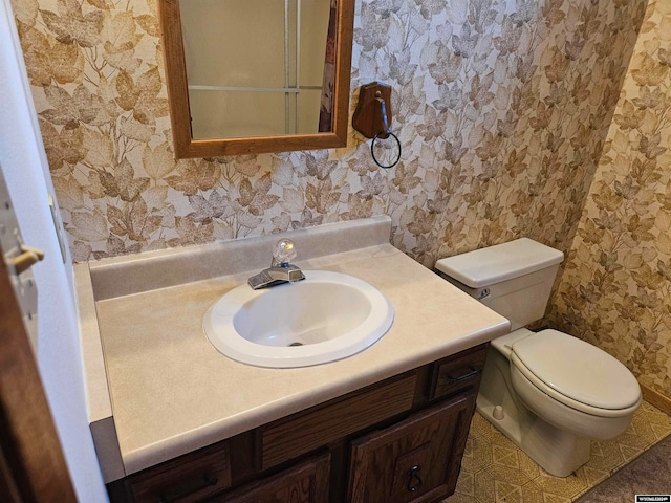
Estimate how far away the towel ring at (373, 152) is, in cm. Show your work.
Edges: (388, 132), (388, 169)
Actual span ≈ 11.2 cm
Span in the image = 169 - 132 = 37 px
Focal length ≈ 430 px
Distance = focal length * actual span / span in the image = 430 * 11.2 / 37 = 130.2 cm
